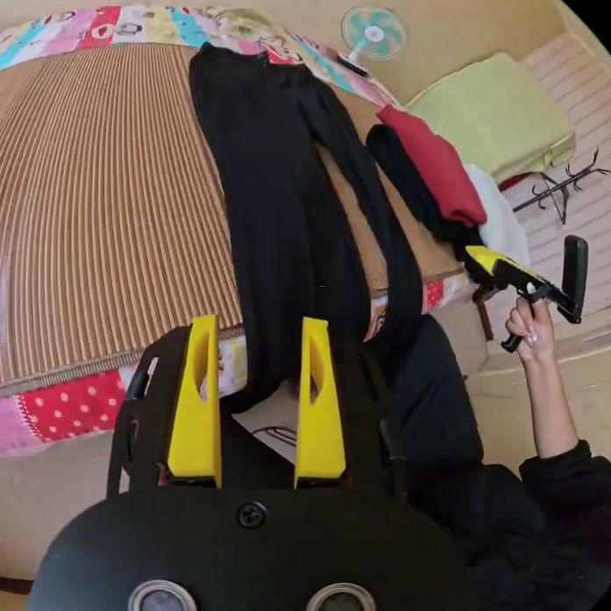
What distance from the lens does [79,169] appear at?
20.4 cm

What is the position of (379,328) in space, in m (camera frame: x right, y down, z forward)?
(0.133, 0.039, 0.435)

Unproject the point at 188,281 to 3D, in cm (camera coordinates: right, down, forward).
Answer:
(-12.3, -2.7, 24.1)

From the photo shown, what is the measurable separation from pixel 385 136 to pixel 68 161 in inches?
26.72

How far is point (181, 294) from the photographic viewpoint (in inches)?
9.15

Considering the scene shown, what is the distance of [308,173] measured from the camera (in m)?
0.362

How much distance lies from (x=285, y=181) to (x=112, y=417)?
365mm

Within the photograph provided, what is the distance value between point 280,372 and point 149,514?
256 millimetres

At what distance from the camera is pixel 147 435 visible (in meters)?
0.058

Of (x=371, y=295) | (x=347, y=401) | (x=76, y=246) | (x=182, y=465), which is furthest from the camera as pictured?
(x=371, y=295)

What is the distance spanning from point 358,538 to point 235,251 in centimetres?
28.0

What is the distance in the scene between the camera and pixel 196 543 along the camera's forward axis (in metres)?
0.033

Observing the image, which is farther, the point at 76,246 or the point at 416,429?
the point at 416,429

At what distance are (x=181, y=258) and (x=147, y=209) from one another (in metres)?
0.080

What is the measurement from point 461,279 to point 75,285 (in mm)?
846

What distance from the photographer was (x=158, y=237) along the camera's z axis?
0.240 m

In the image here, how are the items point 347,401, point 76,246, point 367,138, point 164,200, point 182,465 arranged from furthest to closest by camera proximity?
point 367,138
point 164,200
point 76,246
point 347,401
point 182,465

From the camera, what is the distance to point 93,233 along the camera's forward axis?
19.8cm

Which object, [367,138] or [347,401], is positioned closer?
[347,401]

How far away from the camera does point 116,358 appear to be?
0.585 ft

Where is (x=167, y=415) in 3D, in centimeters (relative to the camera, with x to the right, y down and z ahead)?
(-4.3, 3.5, 6.6)

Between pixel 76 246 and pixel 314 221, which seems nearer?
pixel 76 246

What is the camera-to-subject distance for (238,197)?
0.301 m
